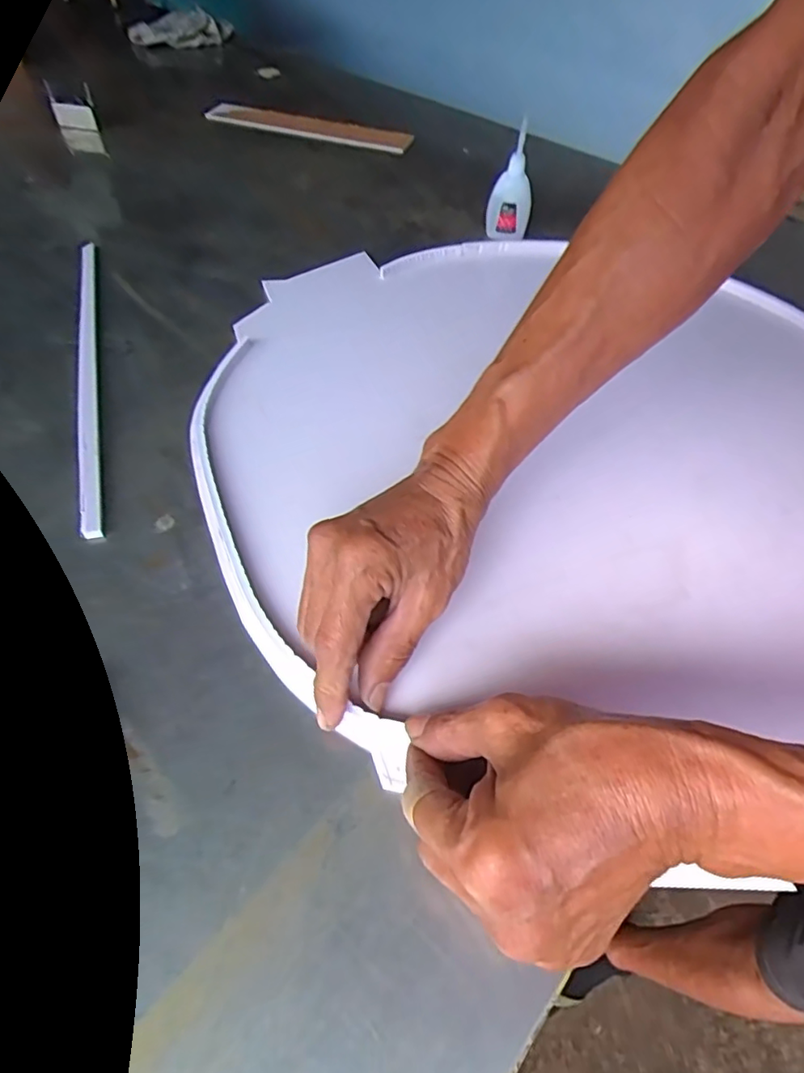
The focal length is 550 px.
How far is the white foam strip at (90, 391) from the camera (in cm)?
46.2
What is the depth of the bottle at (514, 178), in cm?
55.9
